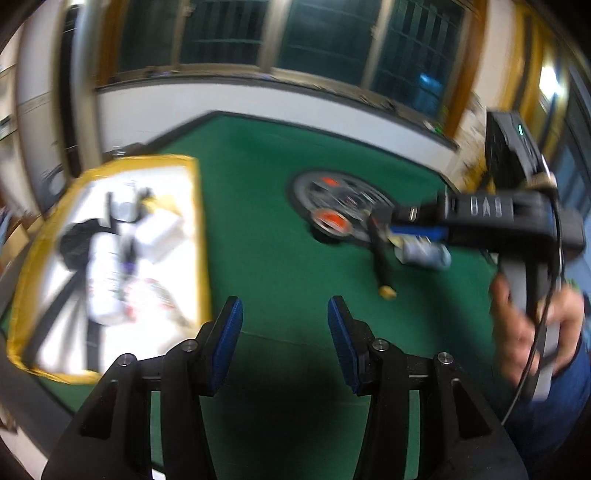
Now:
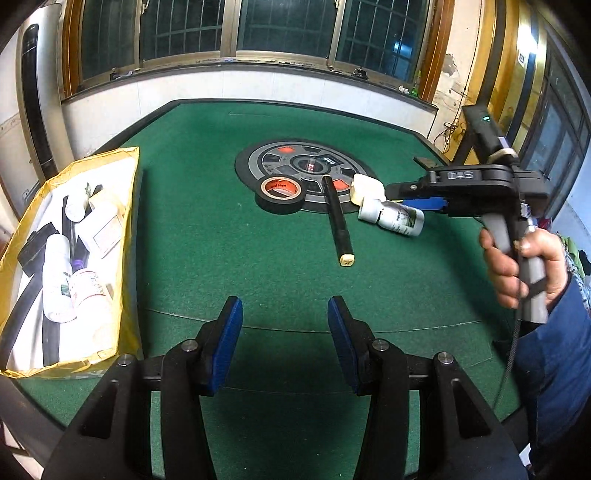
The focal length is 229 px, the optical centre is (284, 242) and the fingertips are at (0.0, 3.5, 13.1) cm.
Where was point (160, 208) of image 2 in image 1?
[213, 223]
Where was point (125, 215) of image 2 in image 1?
[186, 225]
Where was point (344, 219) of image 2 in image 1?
[385, 258]
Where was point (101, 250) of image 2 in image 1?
[155, 255]
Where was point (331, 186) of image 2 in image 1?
[373, 224]
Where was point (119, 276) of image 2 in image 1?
[195, 291]
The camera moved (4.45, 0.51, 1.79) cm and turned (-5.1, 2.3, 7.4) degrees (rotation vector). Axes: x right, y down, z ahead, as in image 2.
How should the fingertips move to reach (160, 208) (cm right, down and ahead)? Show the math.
Same point in image 1: (213, 223)
Lens distortion: too large to triangulate
Estimated depth ~ 23.3 cm
Right of the camera ~ -14.2 cm
Down from the camera ~ -4.0 cm
From the fingertips = (right, down, depth) - fingertips = (-14.2, -4.0, 23.3) - (0.0, 3.5, 13.1) = (-14.2, -7.5, 10.2) cm
Is that point where the fingertips would close? no
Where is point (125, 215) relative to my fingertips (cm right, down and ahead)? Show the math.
Same point in image 1: (186, 225)
Lens distortion: too large to triangulate
Estimated depth ~ 15.7 cm
Right of the camera ~ -13.3 cm
Down from the camera ~ -2.3 cm
From the fingertips = (right, down, depth) - fingertips = (-13.3, -2.3, 15.7) - (0.0, 3.5, 13.1) = (-13.3, -5.8, 2.6) cm
Is that point where the fingertips would close? no
